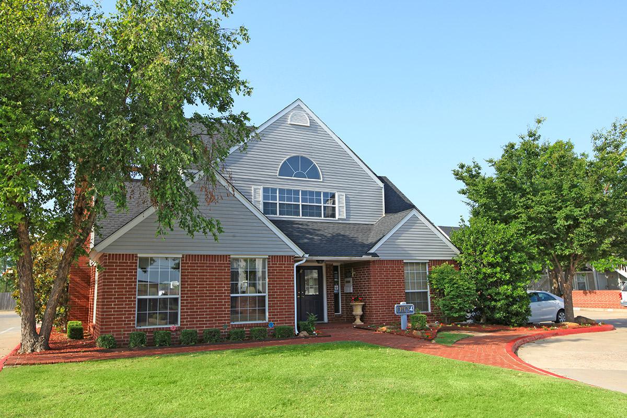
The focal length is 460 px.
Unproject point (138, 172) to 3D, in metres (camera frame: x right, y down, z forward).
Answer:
(-4.72, -0.99, 12.31)

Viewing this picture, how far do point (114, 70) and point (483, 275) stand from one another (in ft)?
45.6

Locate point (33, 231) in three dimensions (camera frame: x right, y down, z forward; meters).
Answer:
(-7.46, 0.59, 12.16)

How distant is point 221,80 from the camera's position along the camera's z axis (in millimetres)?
11805

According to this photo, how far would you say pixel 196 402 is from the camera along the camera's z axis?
6.61 metres

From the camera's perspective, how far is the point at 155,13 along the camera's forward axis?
11422 mm

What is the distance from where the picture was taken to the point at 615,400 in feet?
21.4

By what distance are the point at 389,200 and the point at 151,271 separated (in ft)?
39.3

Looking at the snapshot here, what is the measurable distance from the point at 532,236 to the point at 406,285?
5163mm

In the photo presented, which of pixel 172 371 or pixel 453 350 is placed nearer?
pixel 172 371

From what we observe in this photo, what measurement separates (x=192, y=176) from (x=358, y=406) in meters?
9.24

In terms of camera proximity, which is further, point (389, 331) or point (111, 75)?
point (389, 331)

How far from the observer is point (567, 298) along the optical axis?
18.9m

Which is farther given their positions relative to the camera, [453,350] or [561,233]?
[561,233]

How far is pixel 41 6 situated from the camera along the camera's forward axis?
11.1 metres

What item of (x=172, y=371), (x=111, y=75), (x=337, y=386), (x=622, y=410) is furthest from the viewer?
(x=111, y=75)

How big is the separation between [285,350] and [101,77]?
318 inches

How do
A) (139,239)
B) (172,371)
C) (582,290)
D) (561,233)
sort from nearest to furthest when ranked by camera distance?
(172,371) < (139,239) < (561,233) < (582,290)

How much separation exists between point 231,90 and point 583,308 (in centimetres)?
3028

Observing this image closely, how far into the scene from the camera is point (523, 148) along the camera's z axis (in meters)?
19.3

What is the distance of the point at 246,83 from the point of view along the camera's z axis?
1223 cm

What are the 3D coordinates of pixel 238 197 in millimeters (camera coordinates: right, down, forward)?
(-2447, -384, 14914)

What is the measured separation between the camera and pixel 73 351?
1192 centimetres
